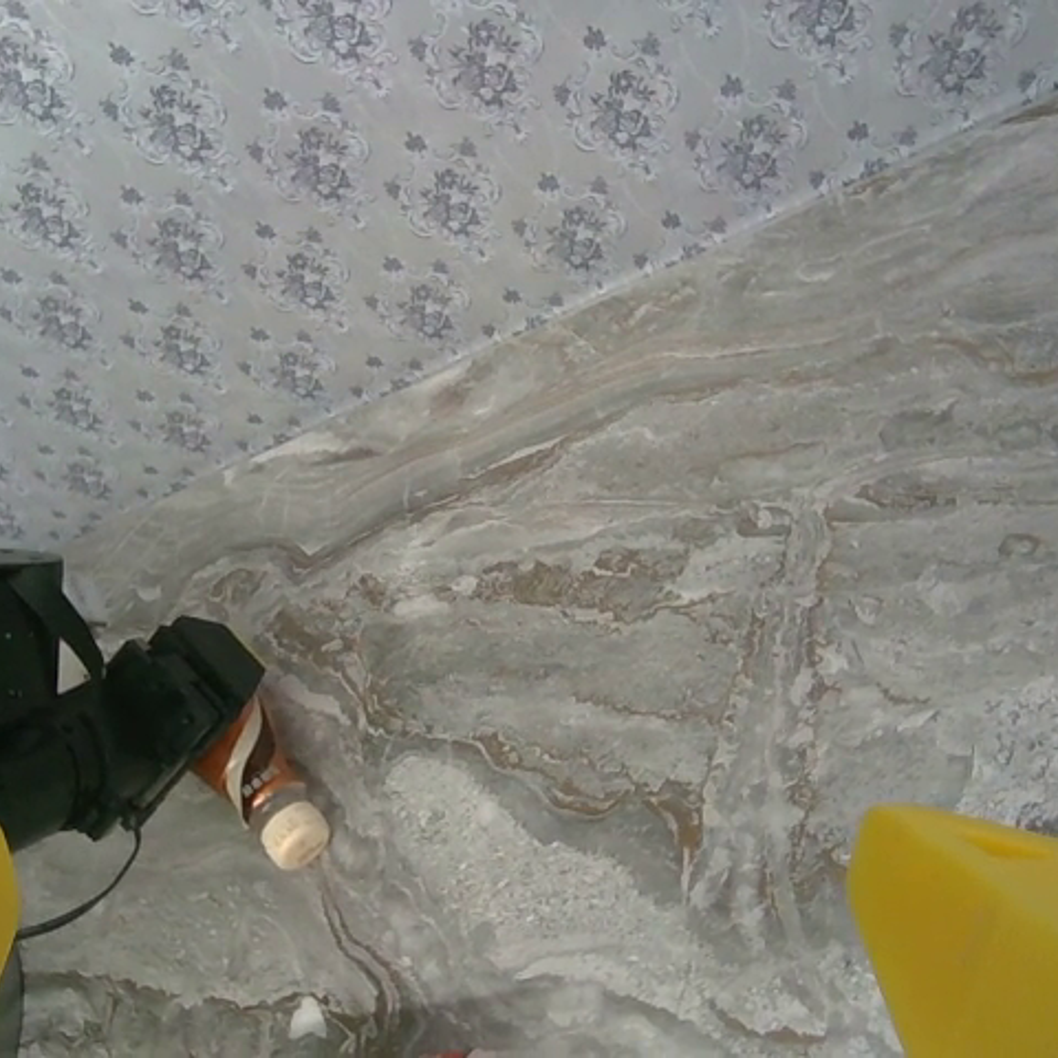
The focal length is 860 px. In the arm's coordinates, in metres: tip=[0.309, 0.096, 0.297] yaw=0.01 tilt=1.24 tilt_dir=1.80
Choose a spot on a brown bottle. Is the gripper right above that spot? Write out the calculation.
Brown bottle: at (245, 765)
Where the gripper would land: below the image
Offset right in the image ≈ -0.250 m
Offset up in the image ≈ 0.175 m
Image right, in the arm's axes = (cos(yaw), sin(yaw)) = (cos(0.01), sin(0.01)) = (1.000, 0.010)
Image up, in the arm's axes = (-sin(yaw), cos(yaw)) = (-0.010, 1.000)
Move = offset right * image right + offset up * image up = -0.250 * (1.000, 0.010) + 0.175 * (-0.010, 1.000) = (-0.252, 0.172) m
Goal = tip + move = (0.309, 0.096) + (-0.252, 0.172) = (0.057, 0.268) m
Distance to move = sqrt((-0.252)^2 + 0.172^2) = 0.305 m
Lined up (within 0.02 m)? 0.305 >= 0.02, so no
